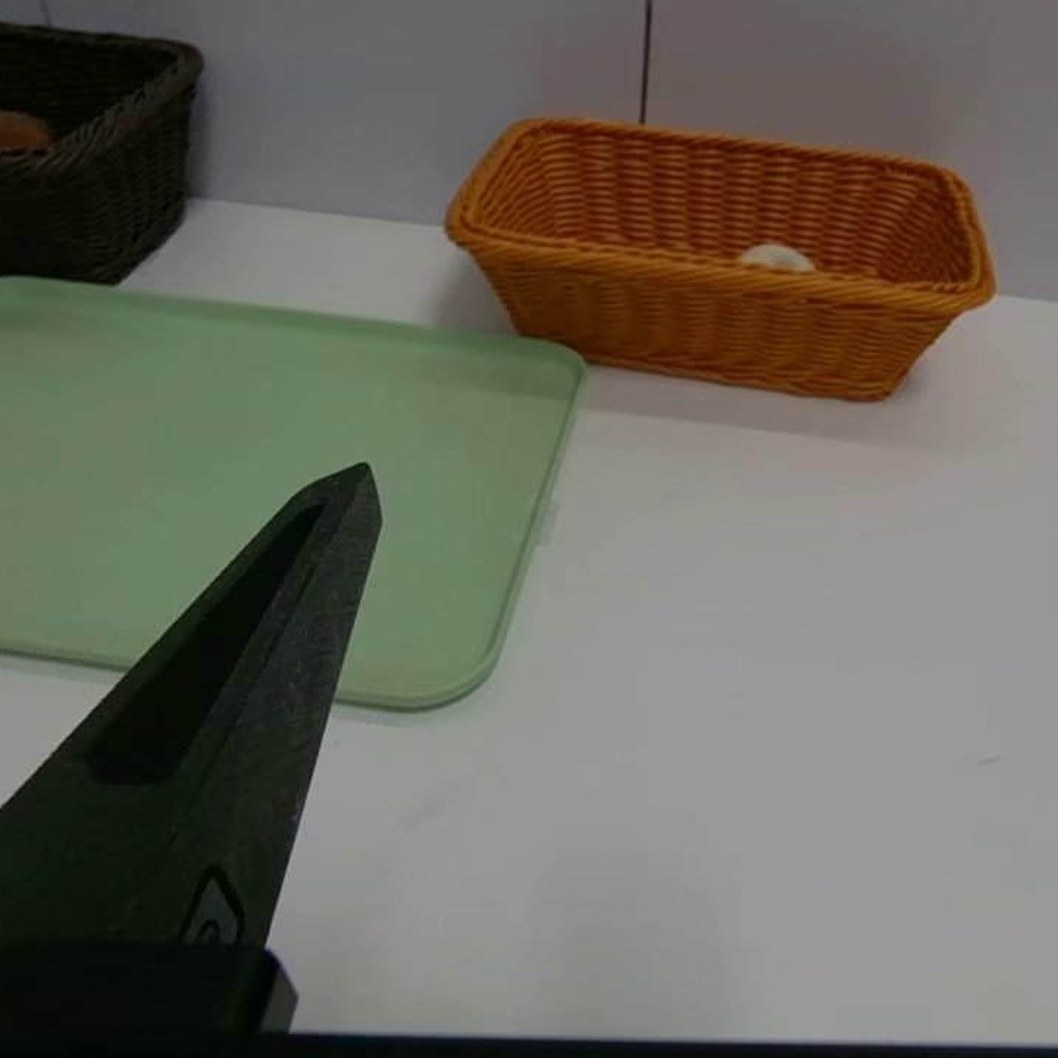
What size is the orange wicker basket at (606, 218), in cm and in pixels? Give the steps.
True span ~ 28.0 cm
Edges: (448, 227), (992, 292)
Span in pixels = sqrt((992 - 448)**2 + (292 - 227)**2) = 548 px
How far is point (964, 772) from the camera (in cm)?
36.6
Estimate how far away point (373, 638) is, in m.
0.39
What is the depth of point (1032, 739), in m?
0.38
